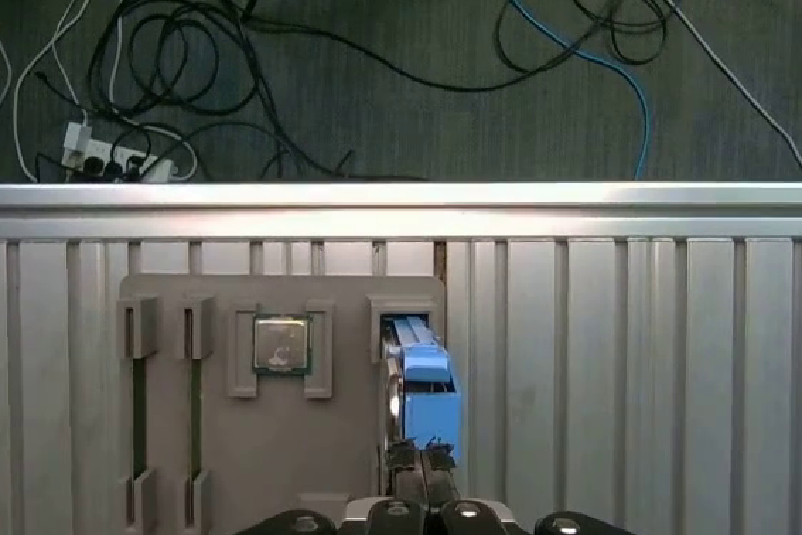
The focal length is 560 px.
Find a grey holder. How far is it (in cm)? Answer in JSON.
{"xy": [222, 445], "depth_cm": 35.8}
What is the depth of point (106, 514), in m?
0.363
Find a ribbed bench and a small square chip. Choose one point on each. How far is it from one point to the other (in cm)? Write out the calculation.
Ribbed bench: pixel (631, 375), depth ≈ 36.6 cm
Small square chip: pixel (280, 344), depth ≈ 34.4 cm
Gap in the image plane ≈ 22.8 cm
Depth gap = 36.6 - 34.4 = 2.2 cm
Distance = √(gap in the image plane² + depth gap²) = √(22.8² + 2.2²) = 22.9 cm
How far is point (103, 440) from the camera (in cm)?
36.1
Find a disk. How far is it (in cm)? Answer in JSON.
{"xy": [419, 375], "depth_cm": 20.2}
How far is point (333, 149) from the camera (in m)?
1.190
